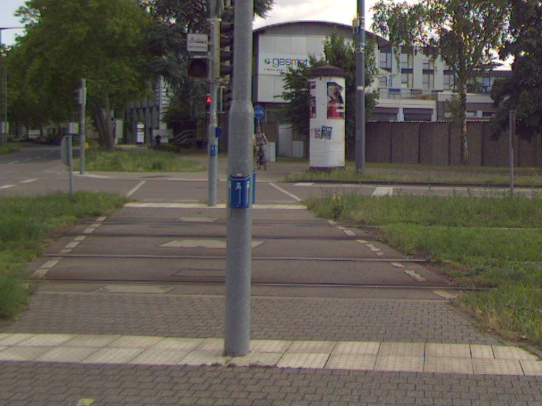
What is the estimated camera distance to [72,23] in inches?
1745

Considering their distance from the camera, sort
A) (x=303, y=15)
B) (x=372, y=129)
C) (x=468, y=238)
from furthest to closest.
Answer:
(x=303, y=15) > (x=372, y=129) > (x=468, y=238)

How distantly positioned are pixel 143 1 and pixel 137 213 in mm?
41877

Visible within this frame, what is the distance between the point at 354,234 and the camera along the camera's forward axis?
9.66m

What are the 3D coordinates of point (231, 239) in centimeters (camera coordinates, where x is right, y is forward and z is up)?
(-49, 963, -45)

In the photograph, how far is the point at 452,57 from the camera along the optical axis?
3095 cm

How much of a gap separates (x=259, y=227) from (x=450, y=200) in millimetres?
3652

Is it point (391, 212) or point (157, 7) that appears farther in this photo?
point (157, 7)

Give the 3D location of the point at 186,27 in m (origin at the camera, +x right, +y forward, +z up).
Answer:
(-6.06, 51.73, 12.18)

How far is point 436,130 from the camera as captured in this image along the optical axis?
36.8m

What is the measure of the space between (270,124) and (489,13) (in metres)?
21.2

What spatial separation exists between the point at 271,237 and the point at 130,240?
1.79m

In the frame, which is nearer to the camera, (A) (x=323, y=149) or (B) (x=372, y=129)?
(A) (x=323, y=149)

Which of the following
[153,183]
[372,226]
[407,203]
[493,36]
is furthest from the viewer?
[493,36]

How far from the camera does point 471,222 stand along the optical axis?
10432 millimetres

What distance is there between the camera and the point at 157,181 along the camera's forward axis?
21.1 metres

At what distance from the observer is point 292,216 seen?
1207 centimetres

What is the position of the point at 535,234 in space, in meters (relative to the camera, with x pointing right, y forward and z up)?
(3.42, 8.74, -0.42)

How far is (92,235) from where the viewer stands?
10.2 metres

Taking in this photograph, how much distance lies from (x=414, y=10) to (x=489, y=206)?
79.4ft

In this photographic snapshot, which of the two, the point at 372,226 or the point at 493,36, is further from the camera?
the point at 493,36

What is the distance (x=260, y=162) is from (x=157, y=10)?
28.0m

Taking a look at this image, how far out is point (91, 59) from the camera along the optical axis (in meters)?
46.3
